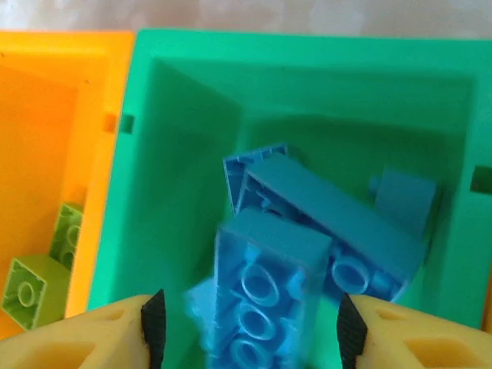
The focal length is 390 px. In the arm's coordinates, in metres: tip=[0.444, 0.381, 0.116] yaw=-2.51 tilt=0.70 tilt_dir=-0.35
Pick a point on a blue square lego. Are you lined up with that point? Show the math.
Blue square lego: at (271, 261)
Where the gripper would land if lowered straight down: (294, 289)
Error right in the image ≈ -0.007 m
Error up in the image ≈ 0.009 m
Image right, in the arm's axes = (cos(yaw), sin(yaw)) = (cos(-2.51), sin(-2.51)) = (-0.807, -0.590)
Image up, in the arm's axes = (-sin(yaw), cos(yaw)) = (0.590, -0.807)
Move = error right * image right + error up * image up = -0.007 * (-0.807, -0.590) + 0.009 * (0.590, -0.807) = (0.011, -0.003) m
New position = tip + move = (0.444, 0.381) + (0.011, -0.003) = (0.455, 0.378) m
Distance to move = sqrt(0.011^2 + (-0.003)^2) = 0.011 m
Lined up (within 0.02 m)? 0.011 < 0.02, so yes
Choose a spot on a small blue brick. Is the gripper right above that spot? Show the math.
Small blue brick: at (377, 257)
Where the gripper would land if lowered straight down: (294, 289)
Error right in the image ≈ 0.025 m
Error up in the image ≈ 0.010 m
Image right, in the arm's axes = (cos(yaw), sin(yaw)) = (cos(-2.51), sin(-2.51)) = (-0.807, -0.590)
Image up, in the arm's axes = (-sin(yaw), cos(yaw)) = (0.590, -0.807)
Move = error right * image right + error up * image up = 0.025 * (-0.807, -0.590) + 0.010 * (0.590, -0.807) = (-0.014, -0.023) m
New position = tip + move = (0.444, 0.381) + (-0.014, -0.023) = (0.430, 0.358) m
Distance to move = sqrt((-0.014)^2 + (-0.023)^2) = 0.027 m
Lined up (within 0.02 m)? 0.027 >= 0.02, so no
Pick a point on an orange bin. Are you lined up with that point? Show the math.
Orange bin: at (26, 102)
Where the gripper would land if lowered straight down: (294, 289)
Error right in the image ≈ -0.166 m
Error up in the image ≈ 0.088 m
Image right, in the arm's axes = (cos(yaw), sin(yaw)) = (cos(-2.51), sin(-2.51)) = (-0.807, -0.590)
Image up, in the arm's axes = (-sin(yaw), cos(yaw)) = (0.590, -0.807)
Move = error right * image right + error up * image up = -0.166 * (-0.807, -0.590) + 0.088 * (0.590, -0.807) = (0.186, 0.027) m
New position = tip + move = (0.444, 0.381) + (0.186, 0.027) = (0.630, 0.408) m
Distance to move = sqrt(0.186^2 + 0.027^2) = 0.188 m
Lined up (within 0.02 m)? 0.188 >= 0.02, so no
